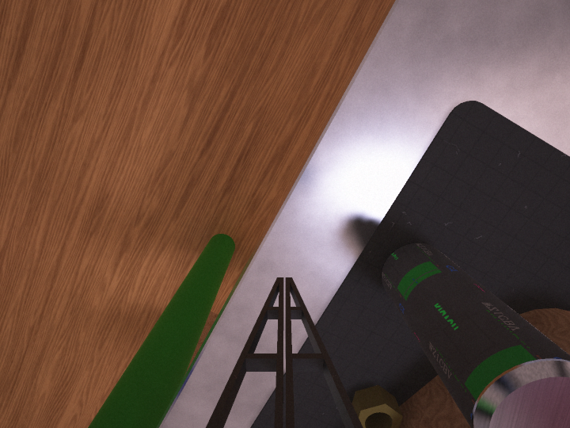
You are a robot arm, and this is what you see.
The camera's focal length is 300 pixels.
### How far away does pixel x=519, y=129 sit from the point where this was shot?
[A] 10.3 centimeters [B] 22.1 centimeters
B

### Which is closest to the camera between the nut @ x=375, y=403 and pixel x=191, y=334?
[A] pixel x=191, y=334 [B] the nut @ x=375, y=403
B

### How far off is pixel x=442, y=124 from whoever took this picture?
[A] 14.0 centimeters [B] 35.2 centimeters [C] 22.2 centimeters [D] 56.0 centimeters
C

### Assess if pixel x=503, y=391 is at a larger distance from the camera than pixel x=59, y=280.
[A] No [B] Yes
A

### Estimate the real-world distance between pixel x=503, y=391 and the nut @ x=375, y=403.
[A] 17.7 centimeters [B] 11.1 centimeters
A

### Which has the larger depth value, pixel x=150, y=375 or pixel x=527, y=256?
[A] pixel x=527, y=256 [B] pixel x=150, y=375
B

